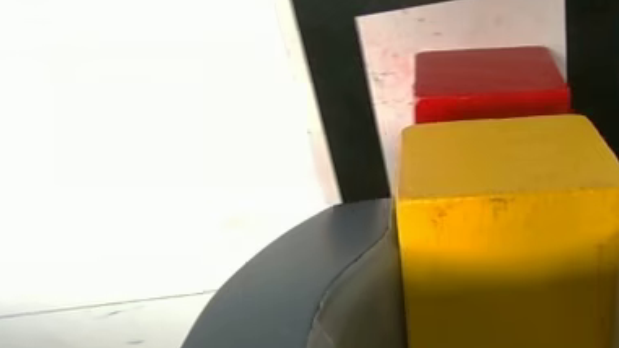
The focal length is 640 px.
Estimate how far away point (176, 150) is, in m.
0.213
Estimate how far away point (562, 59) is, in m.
0.193
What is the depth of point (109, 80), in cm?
20.0
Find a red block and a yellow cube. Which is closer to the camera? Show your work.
Red block: pixel (473, 82), depth ≈ 16.6 cm
Yellow cube: pixel (514, 207), depth ≈ 10.2 cm
Depths: 10.2 < 16.6
Closer: yellow cube
